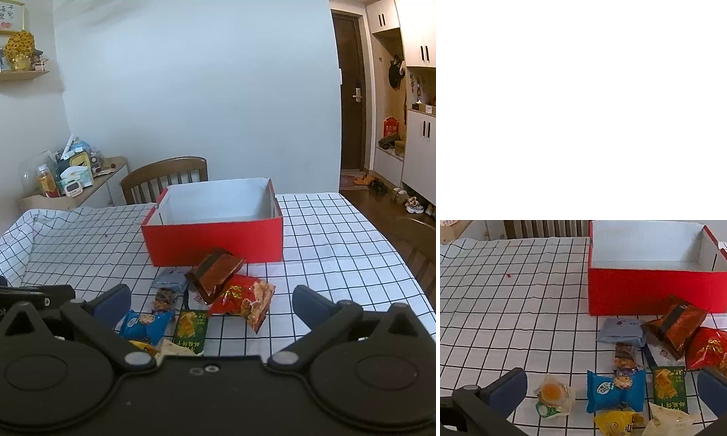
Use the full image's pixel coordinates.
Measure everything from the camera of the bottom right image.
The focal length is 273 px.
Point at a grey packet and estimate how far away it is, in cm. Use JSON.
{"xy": [621, 331], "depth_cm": 46.5}
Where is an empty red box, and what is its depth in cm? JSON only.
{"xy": [659, 290], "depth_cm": 47.7}
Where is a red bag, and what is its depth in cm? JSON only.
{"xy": [712, 350], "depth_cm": 37.9}
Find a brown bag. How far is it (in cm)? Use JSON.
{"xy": [675, 325], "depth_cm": 42.9}
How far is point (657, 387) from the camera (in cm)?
37.4
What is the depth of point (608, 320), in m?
0.495
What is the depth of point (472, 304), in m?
0.532
